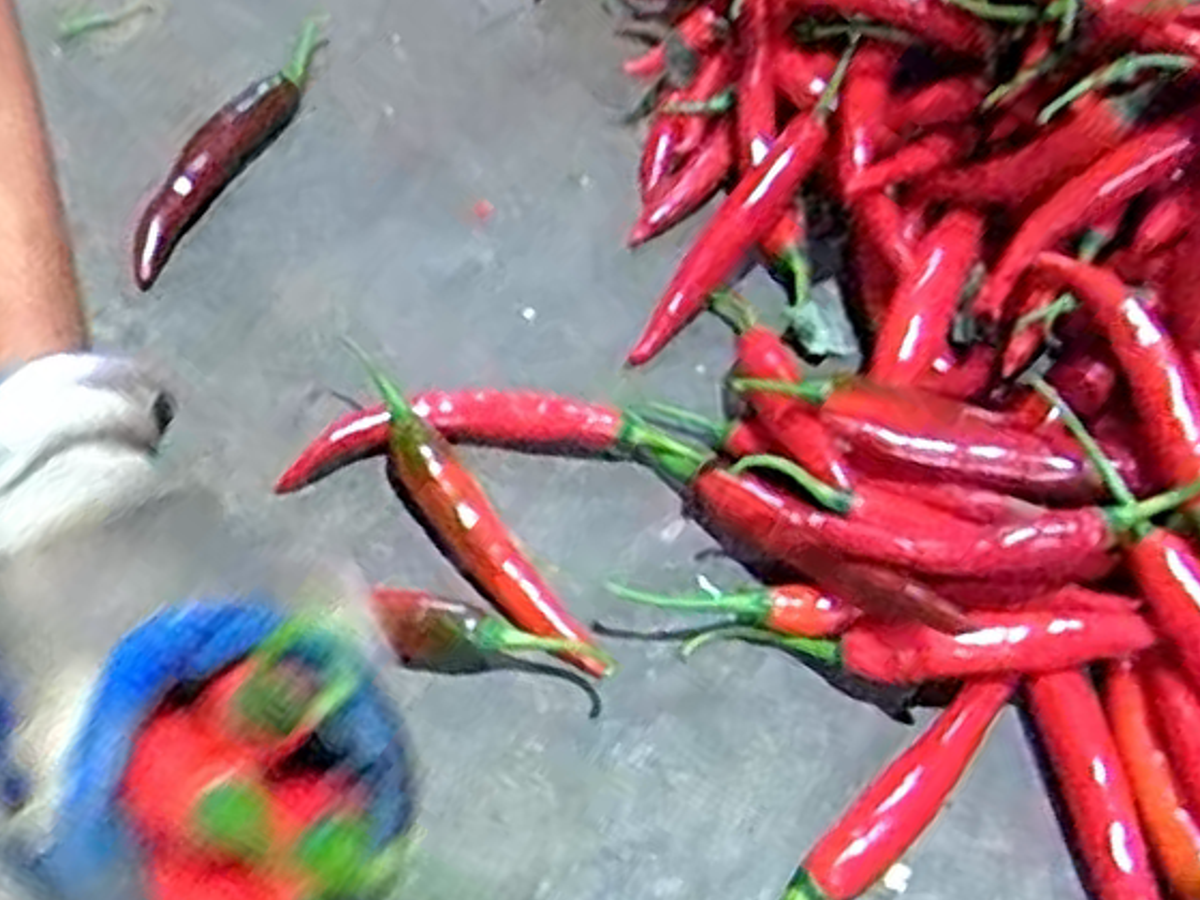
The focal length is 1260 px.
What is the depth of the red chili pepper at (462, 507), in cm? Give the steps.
Endpoints: (349, 340), (599, 677)
Actual span ≈ 14.6 cm
Apparent span = √((599 − 349)² + (677 − 340)²) = 420 px
Depth = focal length × actual span / apparent span = 1260 × 14.6 / 420 = 43.8 cm
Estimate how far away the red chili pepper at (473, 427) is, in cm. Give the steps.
Endpoints: (275, 484), (627, 446)
Actual span ≈ 12.9 cm
Apparent span = √((627 − 275)² + (484 − 446)²) = 354 px
Depth = focal length × actual span / apparent span = 1260 × 12.9 / 354 = 45.9 cm
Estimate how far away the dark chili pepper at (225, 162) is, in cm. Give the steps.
Endpoints: (322, 33), (131, 259)
Actual span ≈ 12.7 cm
Apparent span = √((322 − 131)² + (259 − 33)²) = 296 px
Depth = focal length × actual span / apparent span = 1260 × 12.7 / 296 = 54.1 cm
